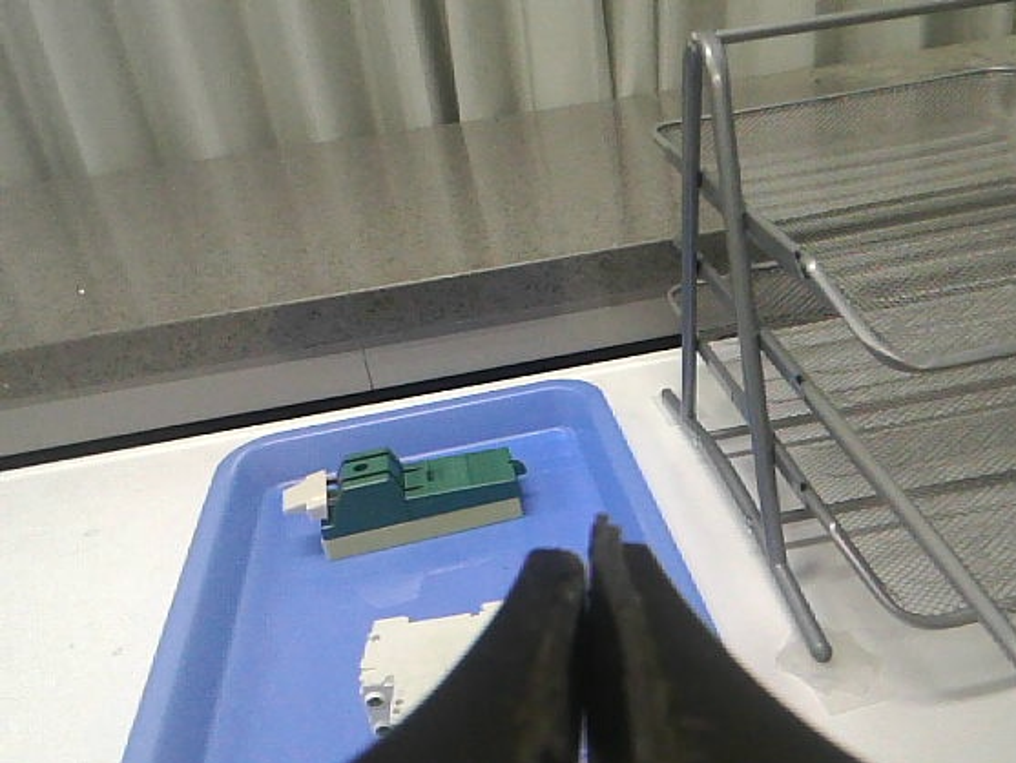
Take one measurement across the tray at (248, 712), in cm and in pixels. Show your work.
Actual size ≈ 28.4 cm
Edge pixels: (148, 681), (633, 462)
Apparent size = sqrt((633 - 148)^2 + (681 - 462)^2) = 532 px
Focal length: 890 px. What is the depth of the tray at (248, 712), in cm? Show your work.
Distance = focal length * actual size / apparent size = 890 * 28.4 / 532 = 47.5 cm
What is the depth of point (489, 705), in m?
0.08
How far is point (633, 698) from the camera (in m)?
0.08
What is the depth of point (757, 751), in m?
0.07
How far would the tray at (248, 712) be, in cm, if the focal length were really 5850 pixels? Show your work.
Distance = focal length * actual size / apparent size = 5850 * 28.4 / 532 = 312.3 cm
